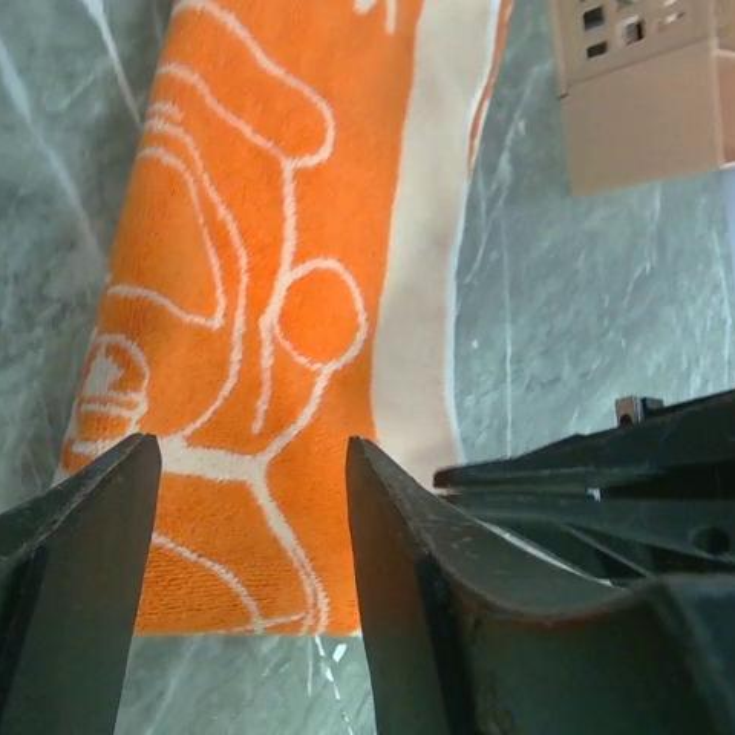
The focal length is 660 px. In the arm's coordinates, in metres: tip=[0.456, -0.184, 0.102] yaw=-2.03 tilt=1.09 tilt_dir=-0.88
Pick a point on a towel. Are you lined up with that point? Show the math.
Towel: pixel (271, 351)
Where the gripper would land if lowered straight down: (84, 433)
Gap right in the image ≈ 0.063 m
Gap up in the image ≈ 0.031 m
Image right, in the arm's axes = (cos(yaw), sin(yaw)) = (cos(-2.03), sin(-2.03)) = (-0.443, -0.896)
Image up, in the arm's axes = (-sin(yaw), cos(yaw)) = (0.896, -0.443)
Move = gap right × image right + gap up × image up = 0.063 × (-0.443, -0.896) + 0.031 × (0.896, -0.443) = (0.000, -0.070) m
Target = tip + move = (0.456, -0.184) + (0.000, -0.070) = (0.456, -0.254) m
Length of the move = √(0.000² + (-0.070)²) = 0.070 m
Lined up (within 0.02 m)? 0.070 ≥ 0.02, so no
